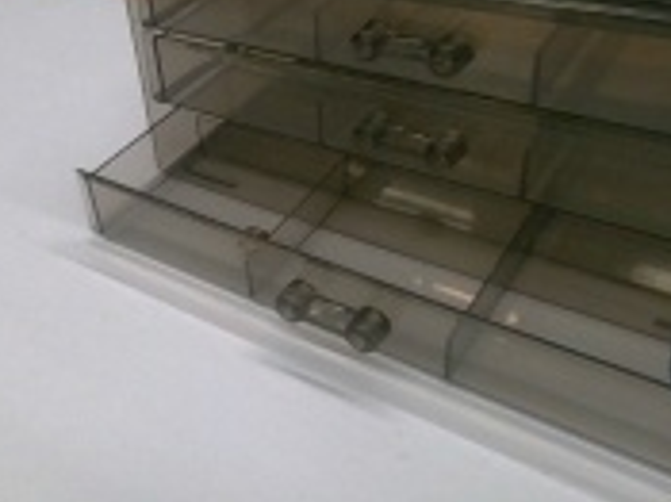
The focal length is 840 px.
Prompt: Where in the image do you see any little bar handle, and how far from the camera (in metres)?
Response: (335, 319), 0.263 meters

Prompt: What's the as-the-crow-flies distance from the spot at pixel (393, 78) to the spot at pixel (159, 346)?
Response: 0.116 meters

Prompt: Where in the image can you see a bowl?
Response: I don't see any bowl in this image.

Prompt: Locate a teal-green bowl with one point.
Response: I can't find the teal-green bowl in this picture.

